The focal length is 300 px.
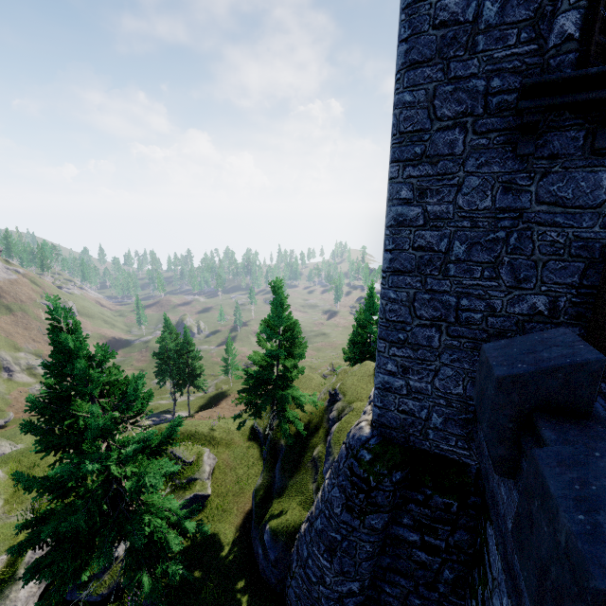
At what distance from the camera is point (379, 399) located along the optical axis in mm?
9648

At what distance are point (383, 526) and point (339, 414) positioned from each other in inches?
279

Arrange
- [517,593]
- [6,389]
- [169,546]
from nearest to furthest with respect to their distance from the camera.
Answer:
[517,593]
[169,546]
[6,389]

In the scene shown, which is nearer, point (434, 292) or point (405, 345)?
point (434, 292)

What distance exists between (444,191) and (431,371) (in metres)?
4.87

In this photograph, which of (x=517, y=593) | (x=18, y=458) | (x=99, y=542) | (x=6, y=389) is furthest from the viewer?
(x=6, y=389)

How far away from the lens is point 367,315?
105ft

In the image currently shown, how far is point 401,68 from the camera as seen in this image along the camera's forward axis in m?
7.39

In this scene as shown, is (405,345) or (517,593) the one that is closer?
(517,593)

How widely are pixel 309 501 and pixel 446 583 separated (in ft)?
20.1

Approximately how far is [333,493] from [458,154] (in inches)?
422

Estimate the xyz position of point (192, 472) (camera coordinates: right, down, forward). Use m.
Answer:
(-6.31, 9.72, 17.33)

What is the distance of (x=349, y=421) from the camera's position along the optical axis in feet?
49.0

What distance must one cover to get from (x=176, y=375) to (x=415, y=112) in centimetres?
4274

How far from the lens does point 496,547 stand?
276 inches

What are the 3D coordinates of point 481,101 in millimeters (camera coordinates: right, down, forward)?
(4008, -4519, 6805)

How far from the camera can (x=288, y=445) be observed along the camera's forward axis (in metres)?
16.9

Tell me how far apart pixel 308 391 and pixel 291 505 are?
10458 mm

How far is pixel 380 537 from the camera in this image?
379 inches

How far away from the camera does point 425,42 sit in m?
7.00

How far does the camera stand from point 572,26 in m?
5.80

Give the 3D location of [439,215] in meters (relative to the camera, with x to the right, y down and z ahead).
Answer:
(3.47, -2.22, 7.68)

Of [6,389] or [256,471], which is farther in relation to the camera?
[6,389]
